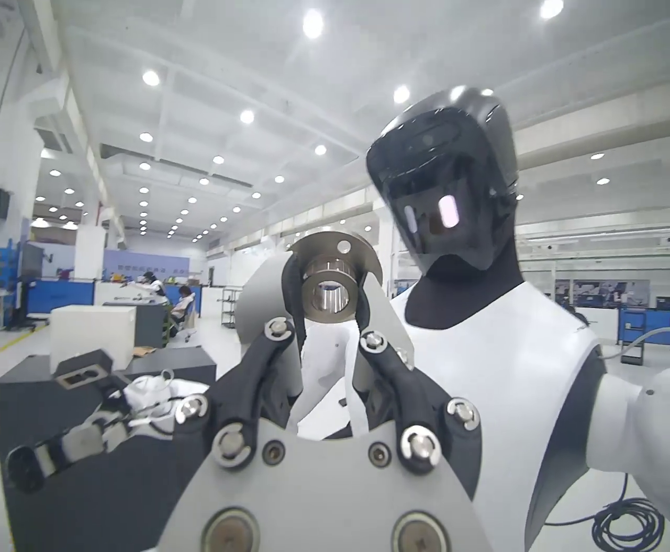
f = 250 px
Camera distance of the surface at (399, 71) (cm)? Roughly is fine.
421

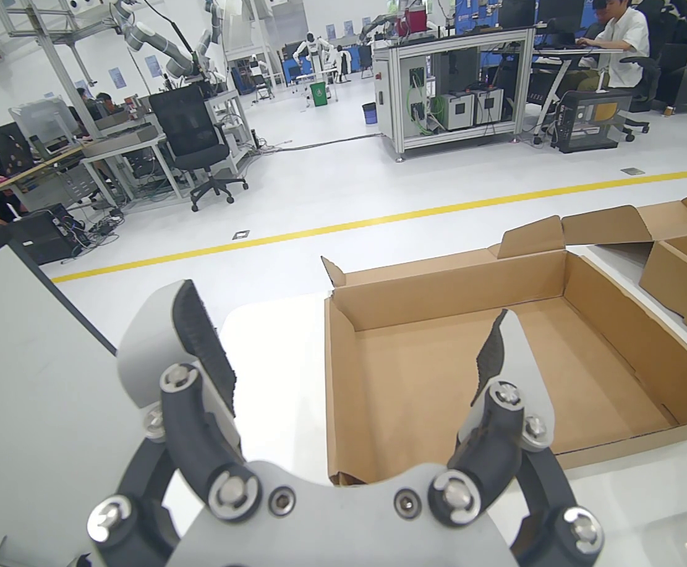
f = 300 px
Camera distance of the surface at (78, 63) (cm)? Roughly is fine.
345

